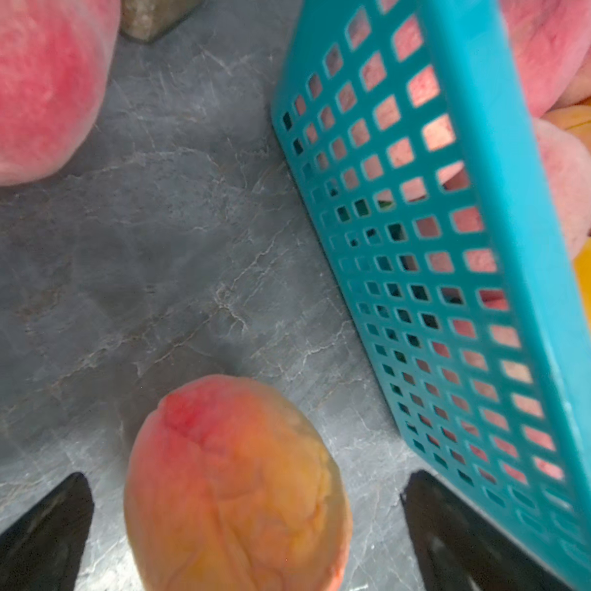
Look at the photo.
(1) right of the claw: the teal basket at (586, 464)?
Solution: yes
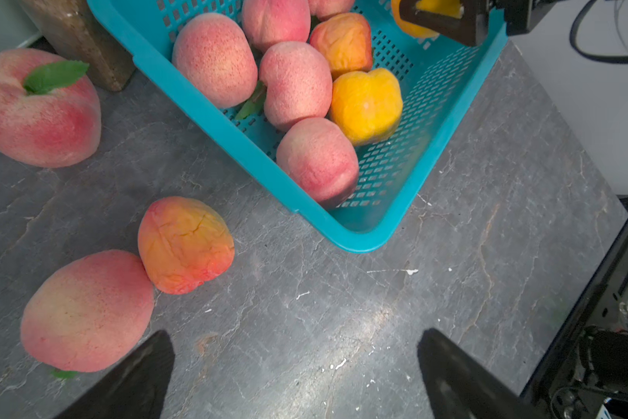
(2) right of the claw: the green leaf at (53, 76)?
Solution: no
